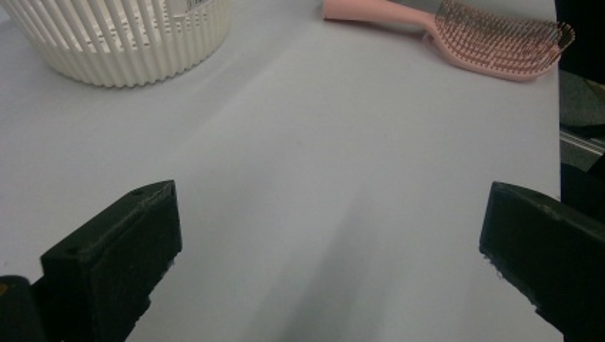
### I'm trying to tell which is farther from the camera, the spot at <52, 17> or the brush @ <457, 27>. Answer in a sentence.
That's the brush @ <457, 27>.

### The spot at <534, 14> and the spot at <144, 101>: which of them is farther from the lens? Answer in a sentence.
The spot at <534, 14> is the farther one.

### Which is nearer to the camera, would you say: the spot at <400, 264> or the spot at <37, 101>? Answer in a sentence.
The nearer one is the spot at <400, 264>.

